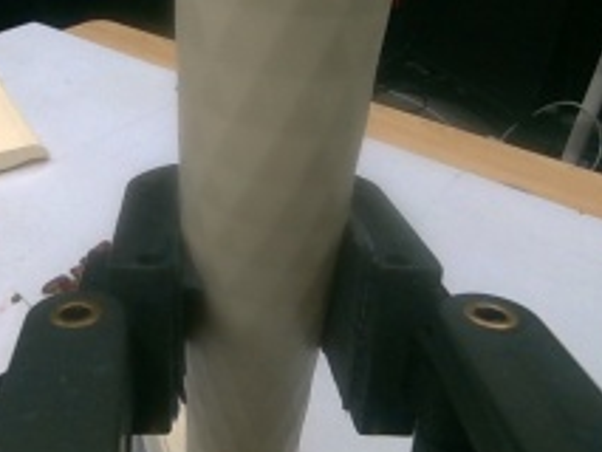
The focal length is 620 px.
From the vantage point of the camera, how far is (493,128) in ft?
6.01

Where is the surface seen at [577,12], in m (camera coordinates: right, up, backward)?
(0.649, 0.511, -1.566)

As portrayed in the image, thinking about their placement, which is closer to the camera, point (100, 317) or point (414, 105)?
point (100, 317)

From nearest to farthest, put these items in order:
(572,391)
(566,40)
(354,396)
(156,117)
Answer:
1. (572,391)
2. (354,396)
3. (156,117)
4. (566,40)

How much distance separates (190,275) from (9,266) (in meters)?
0.30

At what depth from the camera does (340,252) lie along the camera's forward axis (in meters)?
0.09

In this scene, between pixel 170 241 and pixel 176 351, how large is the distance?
1.5 cm

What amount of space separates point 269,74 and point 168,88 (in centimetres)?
51.2

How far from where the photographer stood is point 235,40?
0.212 feet

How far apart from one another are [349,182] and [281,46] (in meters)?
0.02

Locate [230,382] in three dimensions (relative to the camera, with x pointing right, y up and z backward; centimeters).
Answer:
(-1.1, -2.4, -9.6)

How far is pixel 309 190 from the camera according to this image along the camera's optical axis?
7.6 cm

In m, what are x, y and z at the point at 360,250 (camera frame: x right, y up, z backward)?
(0.007, -0.003, -0.083)

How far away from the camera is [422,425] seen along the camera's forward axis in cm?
8.1

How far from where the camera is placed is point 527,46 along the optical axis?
1.70 meters

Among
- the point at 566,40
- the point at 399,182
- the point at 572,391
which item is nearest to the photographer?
the point at 572,391

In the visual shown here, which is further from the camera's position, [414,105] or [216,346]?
[414,105]

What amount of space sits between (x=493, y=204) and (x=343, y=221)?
374 mm

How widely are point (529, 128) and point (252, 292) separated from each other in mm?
1825

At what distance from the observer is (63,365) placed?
0.195 feet

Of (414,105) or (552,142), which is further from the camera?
(414,105)

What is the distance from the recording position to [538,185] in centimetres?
49.7

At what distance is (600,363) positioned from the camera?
33.6 centimetres
